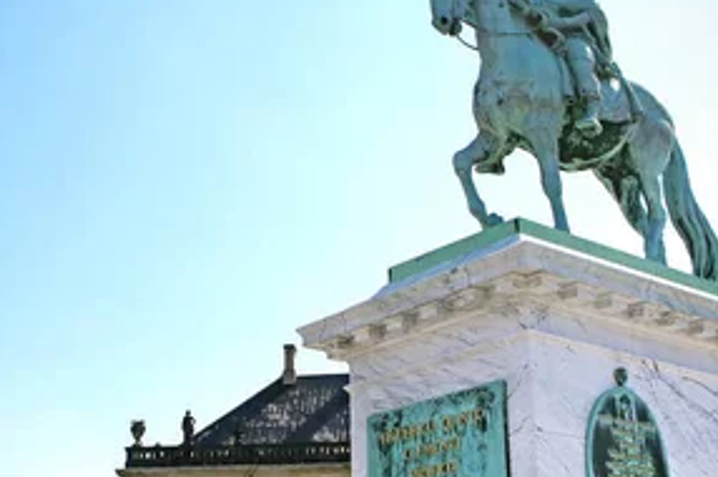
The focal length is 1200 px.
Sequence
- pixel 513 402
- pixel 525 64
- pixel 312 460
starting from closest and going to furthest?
pixel 513 402 < pixel 525 64 < pixel 312 460

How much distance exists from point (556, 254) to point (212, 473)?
39005 millimetres

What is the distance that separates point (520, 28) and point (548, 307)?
2.65 m

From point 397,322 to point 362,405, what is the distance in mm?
775

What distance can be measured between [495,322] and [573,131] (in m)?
2.49

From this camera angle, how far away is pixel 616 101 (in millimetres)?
10134

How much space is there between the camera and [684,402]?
8.74 meters

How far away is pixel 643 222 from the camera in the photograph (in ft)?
35.0

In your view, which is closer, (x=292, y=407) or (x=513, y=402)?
(x=513, y=402)

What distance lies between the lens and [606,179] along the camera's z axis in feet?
35.7

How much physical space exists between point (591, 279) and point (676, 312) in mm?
984

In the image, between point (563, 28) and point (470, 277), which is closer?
point (470, 277)

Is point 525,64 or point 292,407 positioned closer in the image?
point 525,64

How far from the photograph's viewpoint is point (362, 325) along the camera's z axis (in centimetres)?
890

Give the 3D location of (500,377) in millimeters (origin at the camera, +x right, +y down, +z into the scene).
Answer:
(932, 917, 7871)

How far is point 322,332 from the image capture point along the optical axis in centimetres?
923

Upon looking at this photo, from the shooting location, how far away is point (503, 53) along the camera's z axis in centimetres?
940

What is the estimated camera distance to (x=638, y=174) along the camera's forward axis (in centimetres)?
1056

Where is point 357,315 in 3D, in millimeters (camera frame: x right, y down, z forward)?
(-10, 573, 8921)

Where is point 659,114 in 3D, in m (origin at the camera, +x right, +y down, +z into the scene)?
(2.68, -1.11, 10.79)

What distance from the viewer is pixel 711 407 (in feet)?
29.4

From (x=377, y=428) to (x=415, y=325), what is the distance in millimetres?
854

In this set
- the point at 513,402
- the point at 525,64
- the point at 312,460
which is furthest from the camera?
the point at 312,460
